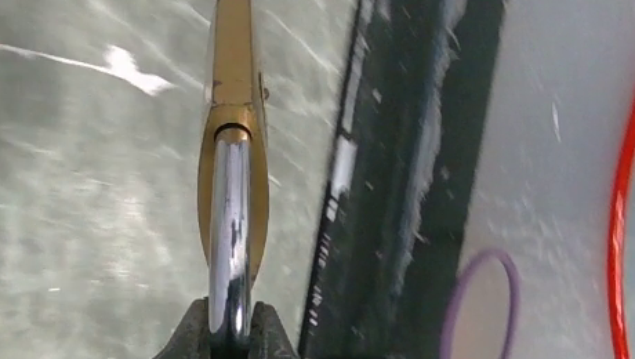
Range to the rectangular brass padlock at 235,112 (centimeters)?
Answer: roughly 12.9 centimeters
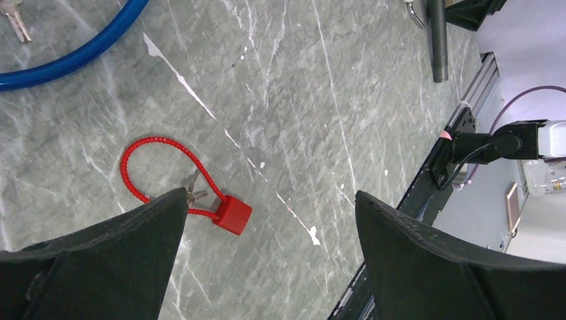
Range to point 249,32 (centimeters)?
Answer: roughly 31.6 centimeters
